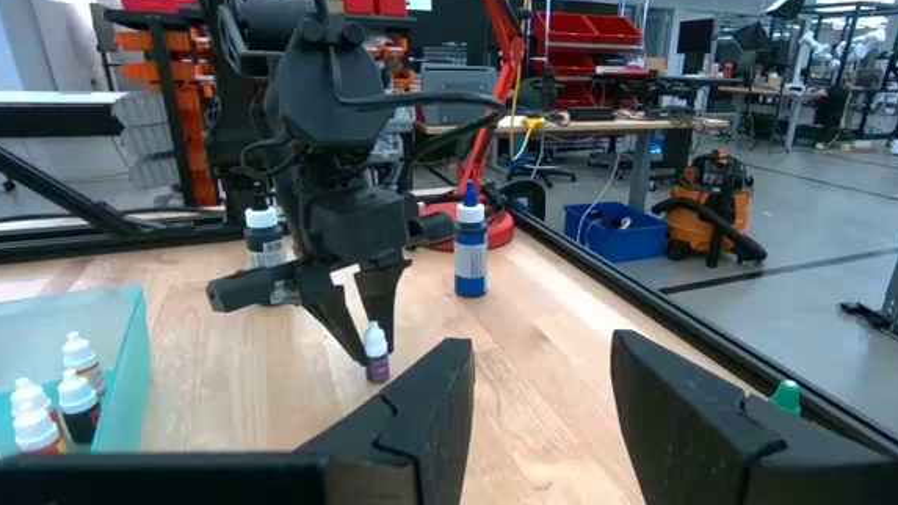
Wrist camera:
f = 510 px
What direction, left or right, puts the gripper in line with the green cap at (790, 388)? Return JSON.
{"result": "right"}
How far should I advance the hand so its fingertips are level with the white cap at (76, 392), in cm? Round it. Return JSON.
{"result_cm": 16}
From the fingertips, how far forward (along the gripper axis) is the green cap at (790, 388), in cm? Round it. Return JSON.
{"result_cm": 7}
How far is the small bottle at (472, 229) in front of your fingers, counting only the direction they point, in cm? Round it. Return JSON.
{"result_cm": 39}
